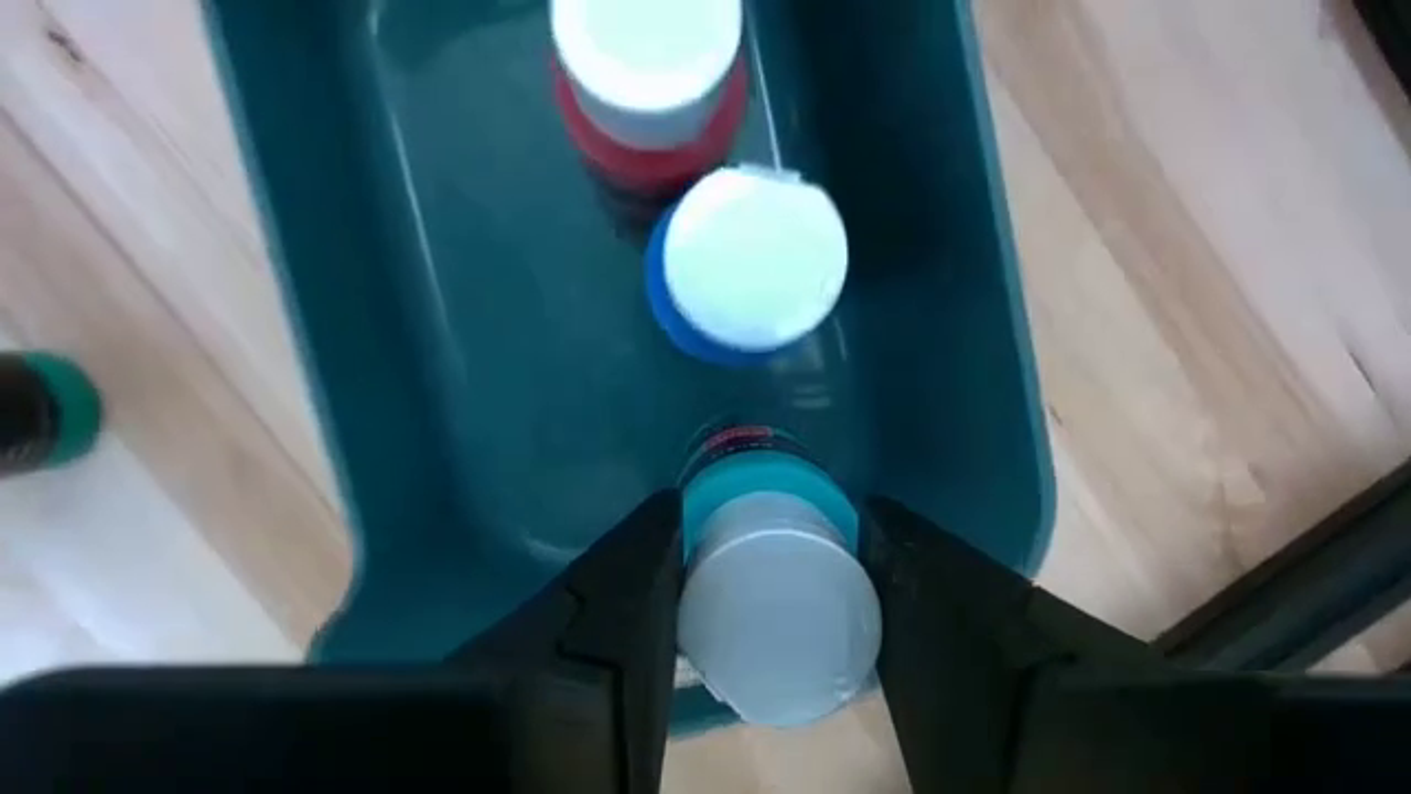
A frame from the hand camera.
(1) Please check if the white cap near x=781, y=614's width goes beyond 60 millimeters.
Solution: No.
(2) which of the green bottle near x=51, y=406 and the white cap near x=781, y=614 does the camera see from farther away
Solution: green bottle
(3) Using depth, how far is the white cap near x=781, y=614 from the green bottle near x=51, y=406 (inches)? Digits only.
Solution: 8.2
